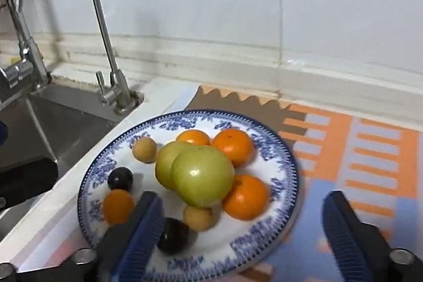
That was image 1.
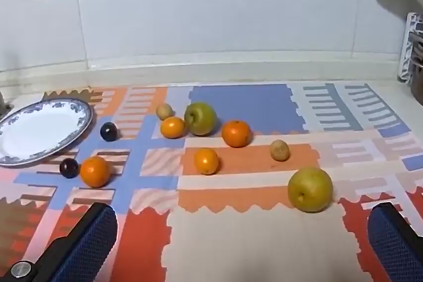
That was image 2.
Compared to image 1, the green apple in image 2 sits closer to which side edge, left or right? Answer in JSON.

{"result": "right"}

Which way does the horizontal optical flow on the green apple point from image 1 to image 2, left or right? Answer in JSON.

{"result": "right"}

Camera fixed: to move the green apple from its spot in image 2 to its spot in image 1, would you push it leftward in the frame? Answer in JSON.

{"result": "yes"}

